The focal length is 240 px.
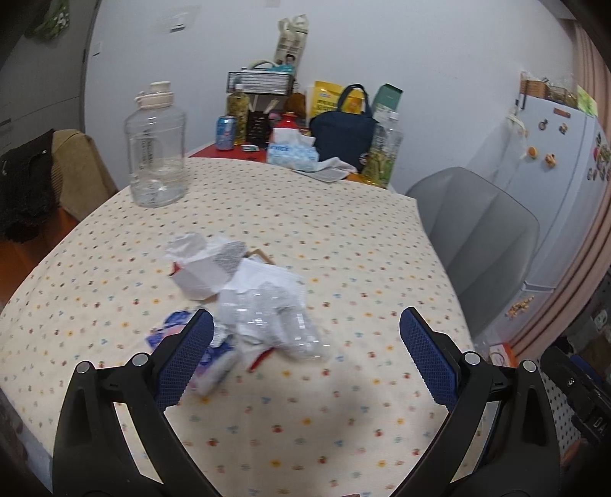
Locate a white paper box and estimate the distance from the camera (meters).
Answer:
(202, 271), 0.207 meters

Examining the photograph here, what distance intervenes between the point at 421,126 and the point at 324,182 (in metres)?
0.705

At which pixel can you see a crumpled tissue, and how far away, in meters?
[185, 244], 0.246 meters

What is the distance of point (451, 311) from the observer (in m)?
0.294

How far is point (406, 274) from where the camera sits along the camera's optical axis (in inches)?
13.73

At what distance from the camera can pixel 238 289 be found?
0.233 meters

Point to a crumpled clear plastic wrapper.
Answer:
(278, 325)

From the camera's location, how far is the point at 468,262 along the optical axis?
22.56 inches

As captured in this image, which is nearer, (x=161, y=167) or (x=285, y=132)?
(x=161, y=167)

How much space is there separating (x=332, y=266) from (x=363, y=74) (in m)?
0.929

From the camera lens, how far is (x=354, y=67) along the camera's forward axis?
788mm

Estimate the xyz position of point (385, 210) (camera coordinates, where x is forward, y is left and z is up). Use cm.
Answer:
(53.3, -19.2, 8.3)

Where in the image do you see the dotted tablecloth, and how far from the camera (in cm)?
[343, 244], 38.2 cm

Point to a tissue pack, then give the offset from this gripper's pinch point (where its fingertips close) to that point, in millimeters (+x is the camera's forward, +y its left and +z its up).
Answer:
(291,152), offset (473, 36, 284)

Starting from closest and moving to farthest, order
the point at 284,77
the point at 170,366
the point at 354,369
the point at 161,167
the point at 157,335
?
the point at 170,366
the point at 157,335
the point at 354,369
the point at 161,167
the point at 284,77

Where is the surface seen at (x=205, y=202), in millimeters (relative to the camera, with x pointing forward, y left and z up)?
(410, 188, 79)

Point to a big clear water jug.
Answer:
[156,149]

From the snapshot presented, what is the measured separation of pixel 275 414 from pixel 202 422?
0.206 feet

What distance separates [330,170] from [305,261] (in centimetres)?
43.8

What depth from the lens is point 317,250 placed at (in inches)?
13.98

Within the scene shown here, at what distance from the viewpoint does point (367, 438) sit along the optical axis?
148 millimetres

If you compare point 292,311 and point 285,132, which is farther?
point 285,132

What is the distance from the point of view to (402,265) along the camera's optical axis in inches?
14.34
